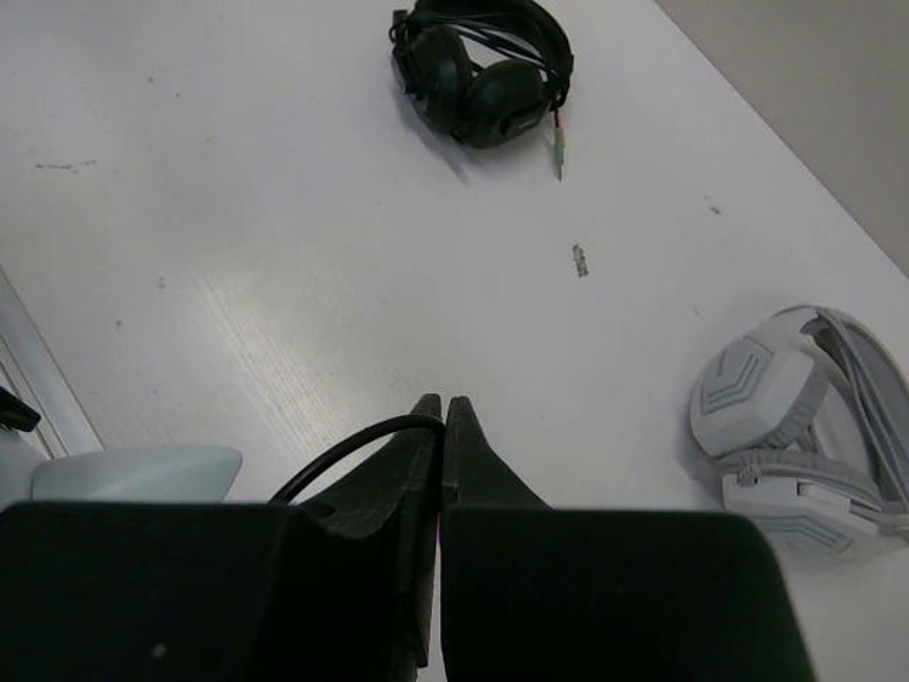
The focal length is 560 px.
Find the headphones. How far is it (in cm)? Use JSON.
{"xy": [480, 105], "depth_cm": 45.4}
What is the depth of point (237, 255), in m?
0.428
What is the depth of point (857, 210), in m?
0.585
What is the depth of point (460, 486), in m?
0.085
